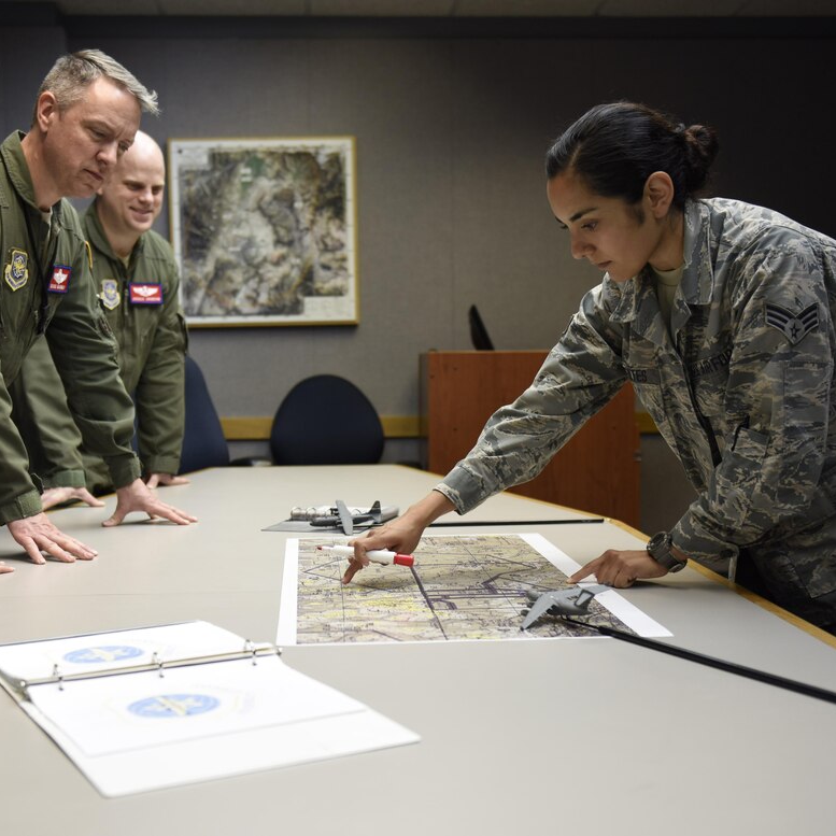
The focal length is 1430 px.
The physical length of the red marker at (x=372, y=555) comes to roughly 0.13 meters.
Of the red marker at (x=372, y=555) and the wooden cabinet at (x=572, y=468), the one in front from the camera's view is the red marker.
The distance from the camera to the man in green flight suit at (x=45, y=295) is 2.50 meters.
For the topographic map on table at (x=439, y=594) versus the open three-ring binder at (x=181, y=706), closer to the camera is the open three-ring binder.
